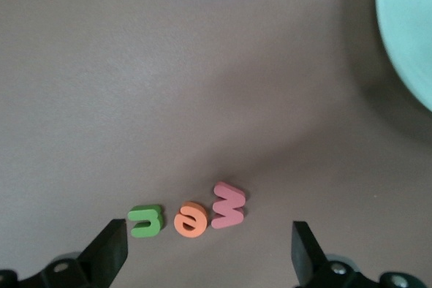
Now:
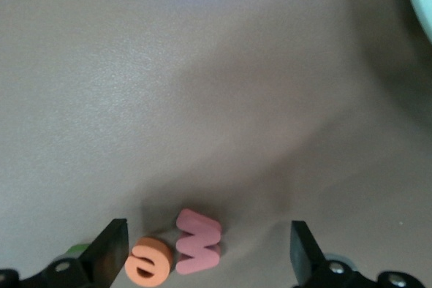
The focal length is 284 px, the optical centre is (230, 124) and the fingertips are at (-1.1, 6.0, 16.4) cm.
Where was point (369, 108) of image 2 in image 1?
[353, 111]
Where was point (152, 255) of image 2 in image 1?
[194, 213]
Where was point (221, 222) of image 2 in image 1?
[246, 191]
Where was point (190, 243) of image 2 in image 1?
[223, 205]
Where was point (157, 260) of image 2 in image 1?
[198, 217]
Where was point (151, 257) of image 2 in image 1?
[193, 215]
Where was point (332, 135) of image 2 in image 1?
[326, 129]
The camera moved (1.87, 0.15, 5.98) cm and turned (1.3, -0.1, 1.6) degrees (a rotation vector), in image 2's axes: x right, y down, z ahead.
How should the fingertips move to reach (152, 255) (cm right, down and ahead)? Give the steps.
Match in image 1: (194, 213)
Lens distortion: small
Without the rotation = (194, 213) rotated by (-1.3, 0.1, -1.6) degrees = (197, 221)
Parallax in x = 197 - 152 = 45 px
Pixels from centre = 197 - 230 = -33 px
Depth = (focal length × move right - pixels from centre × move ahead) / parallax = (284 × 1.87 - (-33) × 5.98) / 45 = (531.08 - (-197.34)) / 45 = 728.42 / 45 = 16.2 cm
Right of the camera = (x - centre x) × depth / focal length = (152 - 230) × 16.2 / 284 = -4.4 cm
Down from the camera = (y - centre y) × depth / focal length = (255 - 124) × 16.2 / 284 = 7.5 cm
From the fingertips = (right, down, depth) - fingertips = (-4.4, 7.5, 16.2) - (-1.1, 6.0, 16.4) = (-3.3, 1.5, -0.2) cm
Between the fingers? maybe
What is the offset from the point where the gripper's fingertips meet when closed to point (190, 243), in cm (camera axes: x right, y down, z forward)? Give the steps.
Match in image 1: (223, 205)
Lens distortion: small
Without the rotation = (223, 205) rotated by (-1.3, 0.1, -1.6) degrees = (226, 212)
Parallax in x = 226 - 190 = 36 px
Pixels from centre = 226 - 230 = -4 px
Depth = (focal length × move right - pixels from centre × move ahead) / parallax = (284 × 1.87 - (-4) × 5.98) / 36 = (531.08 - (-23.92)) / 36 = 555 / 36 = 15.4 cm
Right of the camera = (x - centre x) × depth / focal length = (190 - 230) × 15.4 / 284 = -2.2 cm
Down from the camera = (y - centre y) × depth / focal length = (243 - 124) × 15.4 / 284 = 6.5 cm
From the fingertips = (right, down, depth) - fingertips = (-2.2, 6.5, 15.4) - (-1.1, 6.0, 16.4) = (-1.1, 0.5, -1.0) cm
Between the fingers? yes
